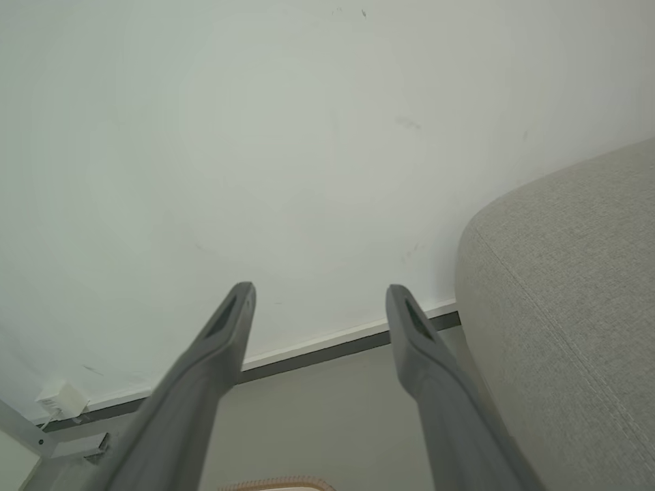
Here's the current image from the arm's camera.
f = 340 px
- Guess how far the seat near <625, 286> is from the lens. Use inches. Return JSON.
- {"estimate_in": 9.3}
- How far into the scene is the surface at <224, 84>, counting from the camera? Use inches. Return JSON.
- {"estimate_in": 19.9}
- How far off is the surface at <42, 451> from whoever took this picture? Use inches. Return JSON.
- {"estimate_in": 28.1}
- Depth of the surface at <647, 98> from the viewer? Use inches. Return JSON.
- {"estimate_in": 19.6}
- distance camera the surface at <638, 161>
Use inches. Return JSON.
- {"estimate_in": 13.4}
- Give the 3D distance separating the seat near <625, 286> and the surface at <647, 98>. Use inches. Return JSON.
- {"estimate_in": 17.9}
